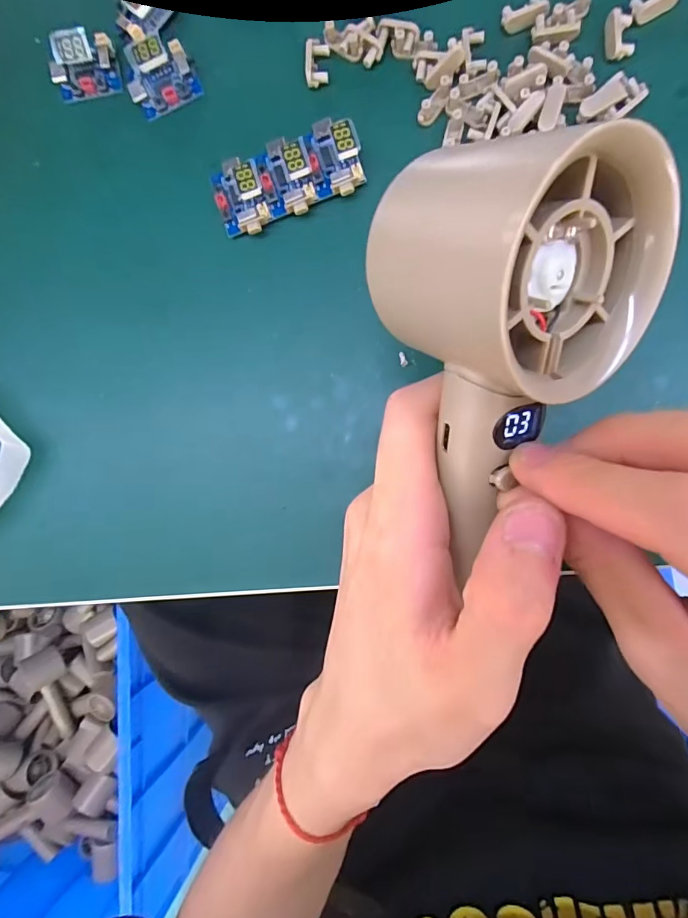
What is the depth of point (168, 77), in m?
0.199
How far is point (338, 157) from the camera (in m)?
0.193
